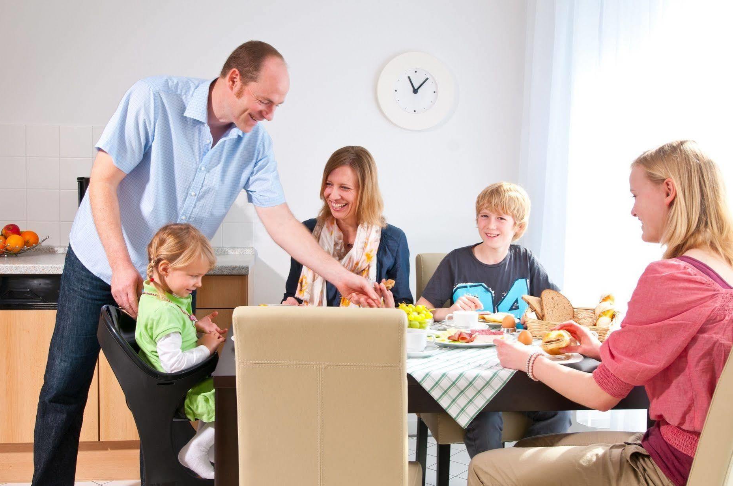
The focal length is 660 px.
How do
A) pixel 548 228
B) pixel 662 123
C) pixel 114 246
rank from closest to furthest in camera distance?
pixel 114 246 < pixel 662 123 < pixel 548 228

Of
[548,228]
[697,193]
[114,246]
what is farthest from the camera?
[548,228]

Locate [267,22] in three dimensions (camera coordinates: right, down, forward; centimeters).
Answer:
(-50, -111, 329)

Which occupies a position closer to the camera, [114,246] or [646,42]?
[114,246]

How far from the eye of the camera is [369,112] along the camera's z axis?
3.38 m

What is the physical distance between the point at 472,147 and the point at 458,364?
215 centimetres

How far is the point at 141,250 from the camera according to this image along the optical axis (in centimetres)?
199

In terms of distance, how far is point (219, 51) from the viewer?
3.26 m

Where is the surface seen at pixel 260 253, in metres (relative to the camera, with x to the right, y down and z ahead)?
(-0.54, 0.06, 3.33)

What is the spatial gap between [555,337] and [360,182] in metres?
1.16

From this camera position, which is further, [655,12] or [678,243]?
[655,12]

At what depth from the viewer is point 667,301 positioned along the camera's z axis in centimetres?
120

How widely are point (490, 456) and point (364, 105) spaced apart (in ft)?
7.53

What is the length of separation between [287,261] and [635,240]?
5.44 feet

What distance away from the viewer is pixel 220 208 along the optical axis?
2.11m

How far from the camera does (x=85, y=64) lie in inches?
125

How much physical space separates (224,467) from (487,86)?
2.61 meters

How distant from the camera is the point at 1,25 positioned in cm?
313

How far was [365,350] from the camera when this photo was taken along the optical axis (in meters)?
1.14

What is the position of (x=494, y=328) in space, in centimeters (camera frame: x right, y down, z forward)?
(39, 26, 200)

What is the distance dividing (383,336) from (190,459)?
2.51 ft

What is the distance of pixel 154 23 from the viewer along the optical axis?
3.22m
